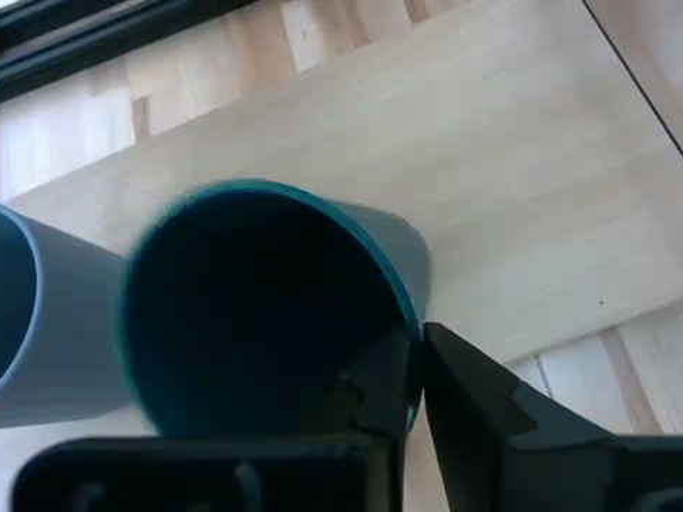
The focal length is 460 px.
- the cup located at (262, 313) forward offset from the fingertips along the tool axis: 5.5 cm
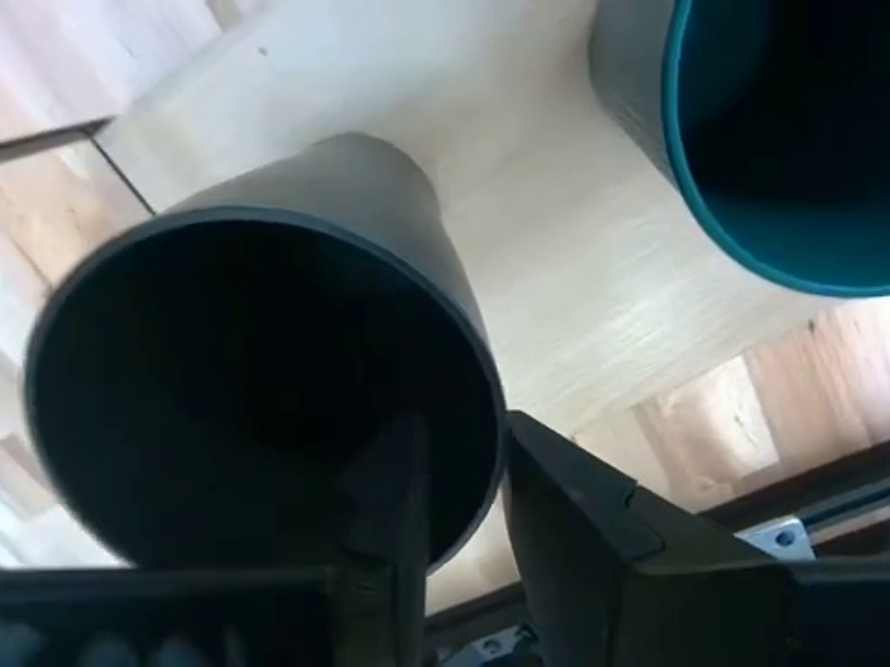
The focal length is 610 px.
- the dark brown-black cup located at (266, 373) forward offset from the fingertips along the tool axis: 5.5 cm
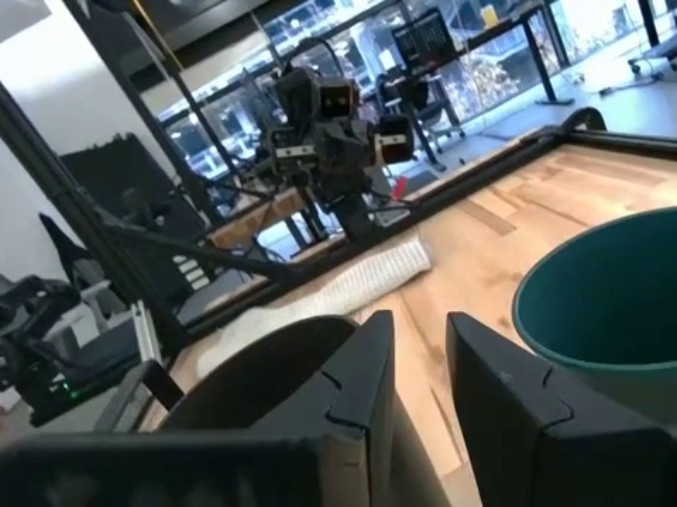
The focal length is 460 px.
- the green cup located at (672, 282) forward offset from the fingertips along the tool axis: 5.8 cm
